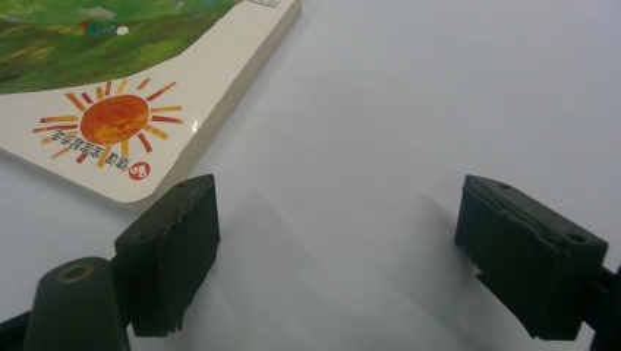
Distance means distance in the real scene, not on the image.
Based on this photo, what's the distance between the point at (213,290) and the point at (500,119)?
12.4 centimeters

What distance separates the point at (555,221) from the camera?
6.4 centimeters

does the point at (213,290) sit closer to the lens than the point at (500,119) does
yep

what depth is the point at (314,88) at
13.5 centimeters

Give the depth of the point at (19,106) relative to the camera.
11.6 centimeters

